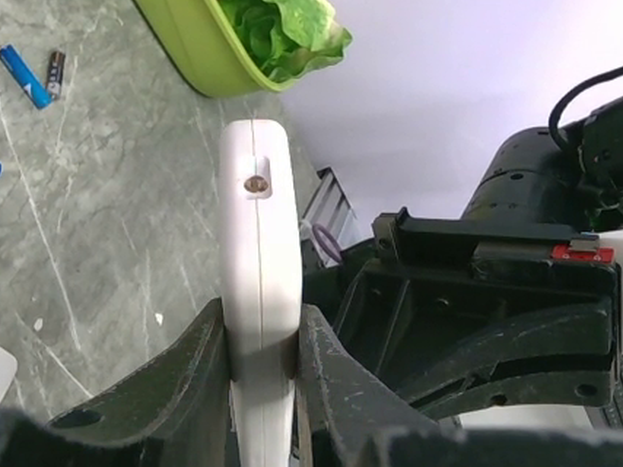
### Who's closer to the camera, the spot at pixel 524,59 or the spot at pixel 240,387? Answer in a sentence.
Of the spot at pixel 524,59 and the spot at pixel 240,387, the camera is closer to the spot at pixel 240,387.

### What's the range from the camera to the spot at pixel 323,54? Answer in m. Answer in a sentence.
Along the camera's viewing axis, the spot at pixel 323,54 is 0.548 m out.

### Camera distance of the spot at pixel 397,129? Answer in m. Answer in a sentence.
In camera coordinates, the spot at pixel 397,129 has a depth of 0.798 m.

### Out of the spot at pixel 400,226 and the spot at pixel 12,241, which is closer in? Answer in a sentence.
Of the spot at pixel 400,226 and the spot at pixel 12,241, nearest the camera position is the spot at pixel 400,226.

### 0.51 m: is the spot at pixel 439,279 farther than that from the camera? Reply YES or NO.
NO

